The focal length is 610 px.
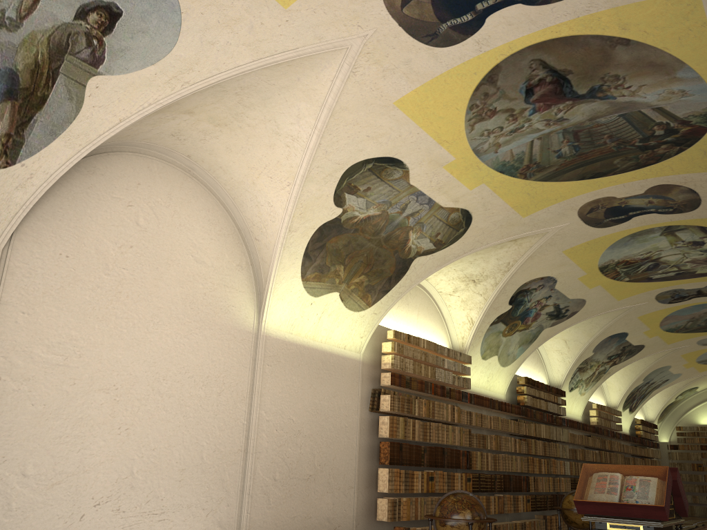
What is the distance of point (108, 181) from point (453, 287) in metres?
9.85

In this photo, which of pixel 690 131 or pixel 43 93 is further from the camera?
pixel 690 131

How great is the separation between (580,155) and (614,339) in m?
13.6

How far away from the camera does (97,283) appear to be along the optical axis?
8.88 metres

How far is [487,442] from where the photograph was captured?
1700 centimetres

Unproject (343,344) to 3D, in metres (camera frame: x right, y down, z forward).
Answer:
(-0.22, 1.46, 13.20)

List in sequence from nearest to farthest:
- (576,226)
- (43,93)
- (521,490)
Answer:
1. (43,93)
2. (576,226)
3. (521,490)

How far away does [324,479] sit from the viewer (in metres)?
12.1

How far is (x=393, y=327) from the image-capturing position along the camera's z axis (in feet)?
49.6

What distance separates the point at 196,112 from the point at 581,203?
27.7 ft

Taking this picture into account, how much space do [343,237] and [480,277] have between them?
18.3 feet

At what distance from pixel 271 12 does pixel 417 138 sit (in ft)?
11.8

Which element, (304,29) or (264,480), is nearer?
(304,29)

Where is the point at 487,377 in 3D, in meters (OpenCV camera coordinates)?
(4.08, 3.06, 18.59)

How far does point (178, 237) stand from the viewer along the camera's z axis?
10.2m

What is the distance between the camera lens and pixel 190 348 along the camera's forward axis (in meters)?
10.1

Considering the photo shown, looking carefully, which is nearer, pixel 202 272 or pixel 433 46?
pixel 433 46

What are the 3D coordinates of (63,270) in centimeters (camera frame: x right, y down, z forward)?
(-403, -9, 849)

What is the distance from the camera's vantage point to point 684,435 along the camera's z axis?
35.0 meters

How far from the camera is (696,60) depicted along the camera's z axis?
835 cm

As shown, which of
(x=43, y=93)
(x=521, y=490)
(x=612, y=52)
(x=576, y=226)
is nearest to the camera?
(x=43, y=93)

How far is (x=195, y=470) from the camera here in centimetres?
979

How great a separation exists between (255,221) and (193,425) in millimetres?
3720
